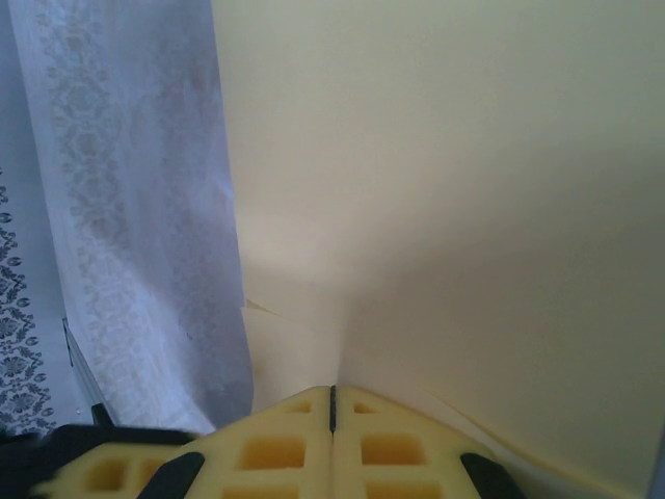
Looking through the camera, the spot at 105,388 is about 0.391 m away.
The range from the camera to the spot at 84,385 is 0.518 m.
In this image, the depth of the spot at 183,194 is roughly 0.151 m.
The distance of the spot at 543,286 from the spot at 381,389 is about 0.042 m.
